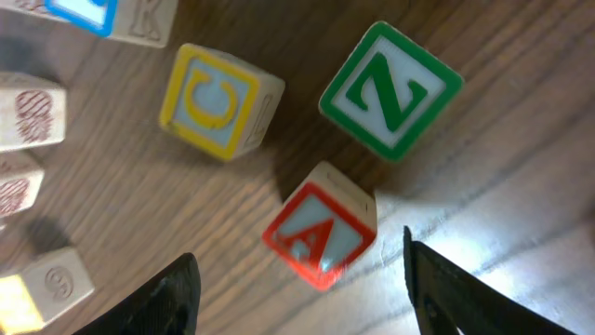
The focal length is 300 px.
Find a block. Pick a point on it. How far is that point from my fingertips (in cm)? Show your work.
Where the fingertips would meet: pixel (293, 277), depth ≈ 9.5 cm
Block: pixel (393, 87), depth ≈ 8.4 cm
Forward = object depth − fingertip depth = 8.4 − 9.5 = -1.1 cm
Right of the fingertips ≈ 2.8 cm
Down from the fingertips ≈ -5.7 cm
Distance = √(forward² + right² + down²) = √((-1.1)² + 2.8² + (-5.7)²) = 6.4 cm
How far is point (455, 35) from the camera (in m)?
0.105
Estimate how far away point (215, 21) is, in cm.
12.4
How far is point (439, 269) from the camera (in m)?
0.075
